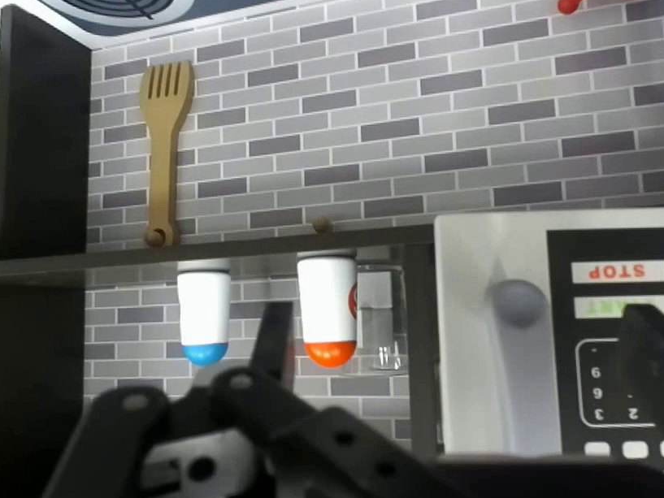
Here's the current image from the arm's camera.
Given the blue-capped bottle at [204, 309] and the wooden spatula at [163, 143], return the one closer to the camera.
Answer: The blue-capped bottle.
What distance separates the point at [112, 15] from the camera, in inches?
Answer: It's 18.0 inches away.
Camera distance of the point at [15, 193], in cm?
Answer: Somewhere near 43.3 centimeters.
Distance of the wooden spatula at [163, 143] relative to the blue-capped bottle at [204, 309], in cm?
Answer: Around 15.8 centimeters.
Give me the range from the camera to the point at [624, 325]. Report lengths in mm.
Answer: Approximately 154 millimeters.
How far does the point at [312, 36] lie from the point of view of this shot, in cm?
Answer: Close to 43.7 centimeters.
